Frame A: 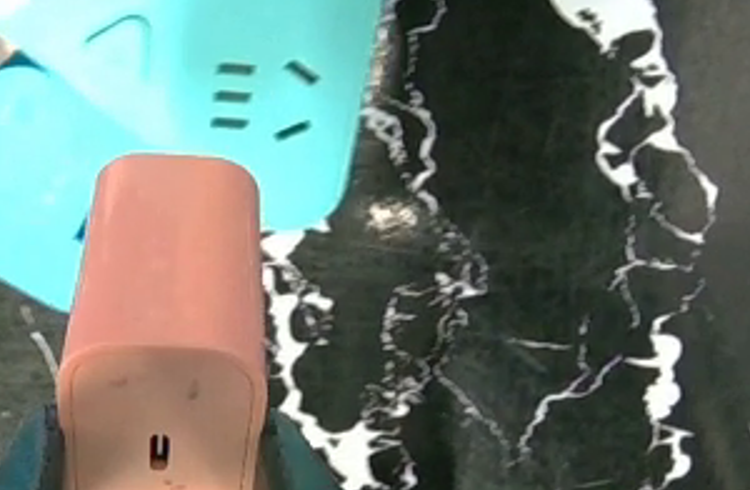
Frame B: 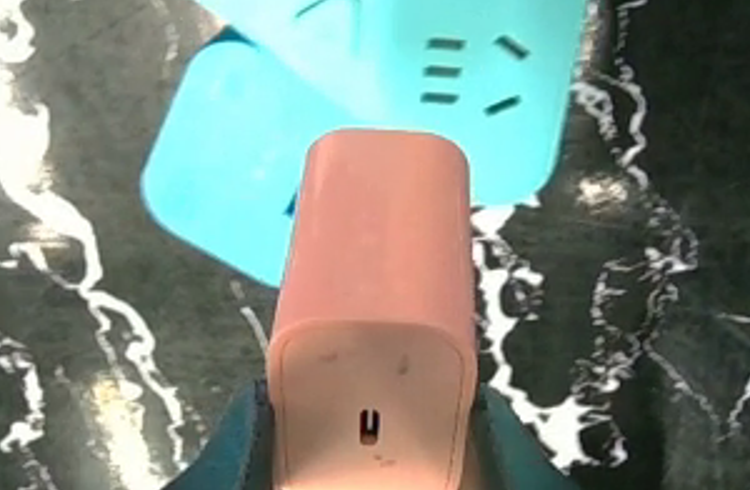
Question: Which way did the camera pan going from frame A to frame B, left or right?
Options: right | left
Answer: left

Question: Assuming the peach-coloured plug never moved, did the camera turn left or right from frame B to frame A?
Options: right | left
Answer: right

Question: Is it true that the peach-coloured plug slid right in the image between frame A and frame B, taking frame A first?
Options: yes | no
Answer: yes

